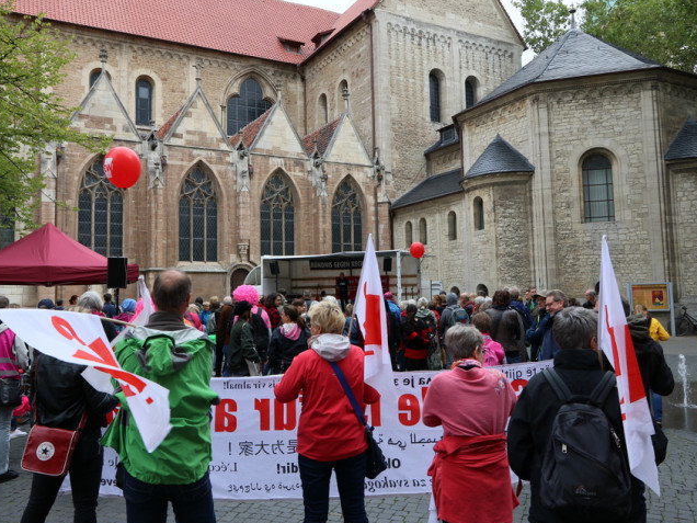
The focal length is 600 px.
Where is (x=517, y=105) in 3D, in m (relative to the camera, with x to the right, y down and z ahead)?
(6.24, -5.74, 22.04)

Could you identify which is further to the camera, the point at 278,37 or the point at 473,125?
the point at 278,37

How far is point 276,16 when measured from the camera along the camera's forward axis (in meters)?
35.1

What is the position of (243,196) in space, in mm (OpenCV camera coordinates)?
(-3982, -2460, 22499)

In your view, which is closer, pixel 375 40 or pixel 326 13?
pixel 375 40

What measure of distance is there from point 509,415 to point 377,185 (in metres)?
22.9

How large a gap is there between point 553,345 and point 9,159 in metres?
10.4

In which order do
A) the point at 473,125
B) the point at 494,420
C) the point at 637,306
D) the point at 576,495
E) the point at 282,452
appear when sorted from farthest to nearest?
1. the point at 473,125
2. the point at 637,306
3. the point at 282,452
4. the point at 494,420
5. the point at 576,495

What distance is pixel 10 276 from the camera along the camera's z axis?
9.41 metres

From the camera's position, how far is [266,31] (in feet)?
110

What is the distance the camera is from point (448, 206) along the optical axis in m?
24.2

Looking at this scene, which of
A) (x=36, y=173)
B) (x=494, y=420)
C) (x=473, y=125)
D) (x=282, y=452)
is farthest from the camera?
(x=473, y=125)

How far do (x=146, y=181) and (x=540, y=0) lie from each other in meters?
27.6

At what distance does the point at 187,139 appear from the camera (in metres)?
22.0

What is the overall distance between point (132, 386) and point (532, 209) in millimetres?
20265

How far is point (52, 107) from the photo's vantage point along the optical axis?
11886 mm

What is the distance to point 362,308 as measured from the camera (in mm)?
4210

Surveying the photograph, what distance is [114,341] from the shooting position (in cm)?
304

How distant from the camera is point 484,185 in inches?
848

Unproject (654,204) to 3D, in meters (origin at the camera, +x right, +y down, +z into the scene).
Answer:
(10.30, -1.92, 20.29)

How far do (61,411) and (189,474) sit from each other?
128 cm

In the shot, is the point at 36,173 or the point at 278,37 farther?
the point at 278,37

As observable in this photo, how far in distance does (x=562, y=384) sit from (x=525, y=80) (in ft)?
70.8
